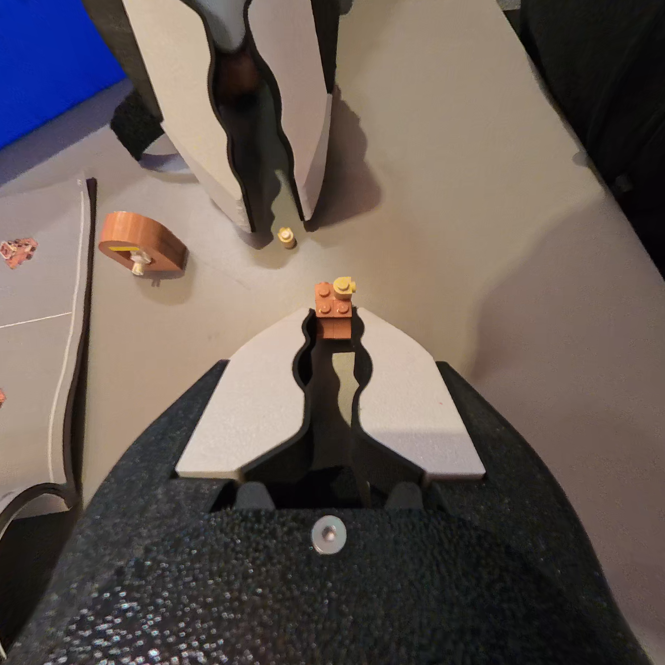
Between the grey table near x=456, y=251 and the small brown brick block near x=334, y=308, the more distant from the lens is the grey table.
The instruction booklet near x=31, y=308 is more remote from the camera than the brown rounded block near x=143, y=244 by 2.4 centimeters.
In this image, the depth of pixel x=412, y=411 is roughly 7.6 centimeters.
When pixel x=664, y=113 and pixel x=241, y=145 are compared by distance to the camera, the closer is pixel x=664, y=113.
